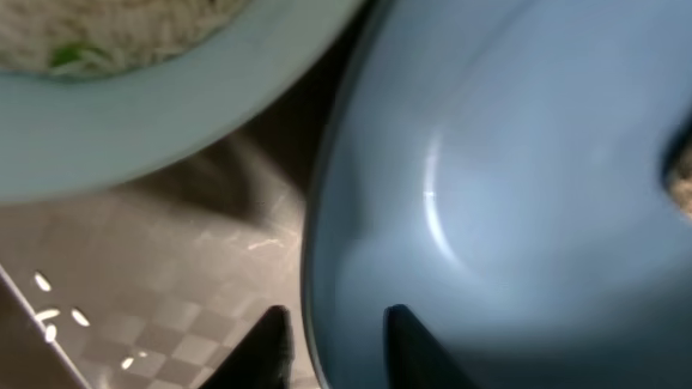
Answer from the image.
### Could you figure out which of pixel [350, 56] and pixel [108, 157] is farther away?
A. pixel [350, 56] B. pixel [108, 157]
A

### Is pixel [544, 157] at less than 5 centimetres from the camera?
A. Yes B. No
B

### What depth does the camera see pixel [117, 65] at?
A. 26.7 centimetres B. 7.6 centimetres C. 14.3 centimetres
B

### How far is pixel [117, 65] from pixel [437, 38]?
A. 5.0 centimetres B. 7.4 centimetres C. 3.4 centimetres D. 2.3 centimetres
B

